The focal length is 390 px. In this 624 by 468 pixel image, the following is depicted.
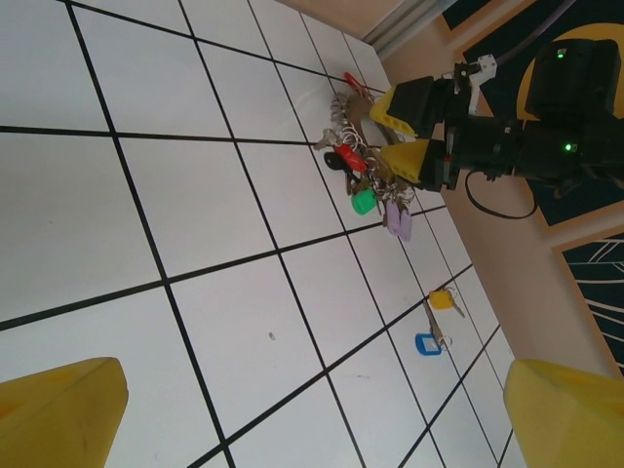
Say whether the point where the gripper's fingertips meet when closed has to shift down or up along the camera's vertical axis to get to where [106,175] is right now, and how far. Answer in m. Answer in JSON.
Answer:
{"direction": "up", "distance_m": 0.070}

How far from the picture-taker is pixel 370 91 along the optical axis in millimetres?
568

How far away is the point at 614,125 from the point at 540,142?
0.06 metres

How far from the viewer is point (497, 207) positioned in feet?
2.03

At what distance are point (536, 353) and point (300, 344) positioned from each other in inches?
19.82

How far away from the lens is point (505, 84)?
0.59 meters

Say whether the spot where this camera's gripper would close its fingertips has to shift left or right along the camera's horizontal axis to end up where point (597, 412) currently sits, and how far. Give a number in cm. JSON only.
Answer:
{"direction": "right", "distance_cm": 4.8}

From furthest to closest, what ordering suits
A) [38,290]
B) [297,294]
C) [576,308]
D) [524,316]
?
[524,316] → [576,308] → [297,294] → [38,290]

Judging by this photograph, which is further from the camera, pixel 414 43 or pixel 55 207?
pixel 414 43

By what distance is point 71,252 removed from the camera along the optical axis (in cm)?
20.0

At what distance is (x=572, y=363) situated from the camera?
58.5 centimetres

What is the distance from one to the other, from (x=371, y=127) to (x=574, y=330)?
17.06 inches

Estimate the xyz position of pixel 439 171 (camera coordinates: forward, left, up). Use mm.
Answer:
(420, -141, 71)

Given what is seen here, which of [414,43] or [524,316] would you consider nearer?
[524,316]

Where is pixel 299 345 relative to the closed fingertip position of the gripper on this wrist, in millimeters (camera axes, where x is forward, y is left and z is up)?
(194, 9, -47)

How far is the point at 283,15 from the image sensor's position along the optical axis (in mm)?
464

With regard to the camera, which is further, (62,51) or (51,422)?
(62,51)

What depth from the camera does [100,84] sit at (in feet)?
0.82

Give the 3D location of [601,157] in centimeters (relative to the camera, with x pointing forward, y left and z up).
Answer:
(31.9, -24.3, 6.6)

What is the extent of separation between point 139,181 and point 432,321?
34.4 cm

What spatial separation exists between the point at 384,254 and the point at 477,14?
44.8 cm

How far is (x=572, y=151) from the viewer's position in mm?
350

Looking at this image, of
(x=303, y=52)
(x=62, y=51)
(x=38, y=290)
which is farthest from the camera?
(x=303, y=52)

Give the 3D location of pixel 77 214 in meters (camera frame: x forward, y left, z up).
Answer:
(0.209, 0.127, 0.012)

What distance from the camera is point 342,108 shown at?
47.5 centimetres

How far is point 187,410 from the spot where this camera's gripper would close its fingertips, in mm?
151

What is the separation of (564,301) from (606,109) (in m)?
0.34
